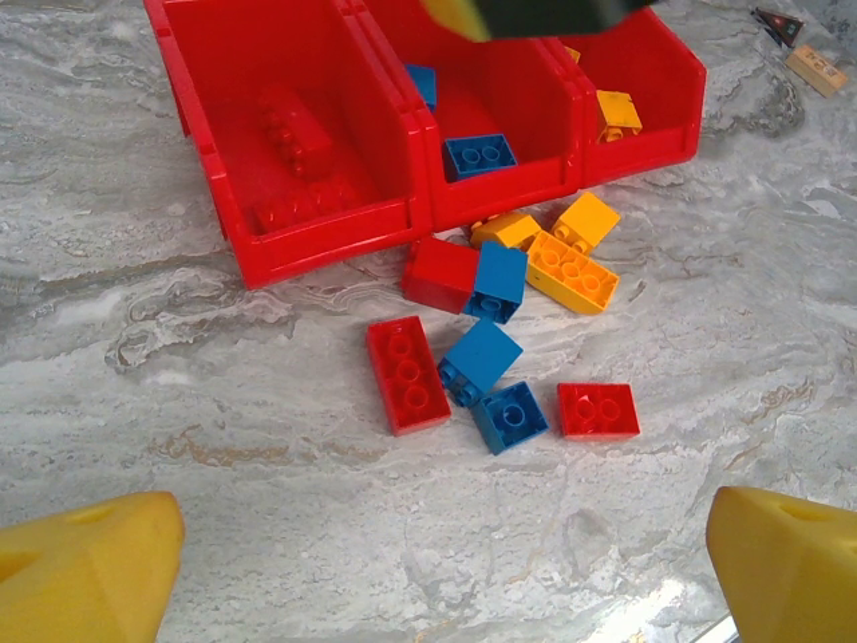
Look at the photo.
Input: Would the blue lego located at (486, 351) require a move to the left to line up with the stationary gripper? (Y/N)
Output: Y
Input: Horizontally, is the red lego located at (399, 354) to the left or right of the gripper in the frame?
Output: left
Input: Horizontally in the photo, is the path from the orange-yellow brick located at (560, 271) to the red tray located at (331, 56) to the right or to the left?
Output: left
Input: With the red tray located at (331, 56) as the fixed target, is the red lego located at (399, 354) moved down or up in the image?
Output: up
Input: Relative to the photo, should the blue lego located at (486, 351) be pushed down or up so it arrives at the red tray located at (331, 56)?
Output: up
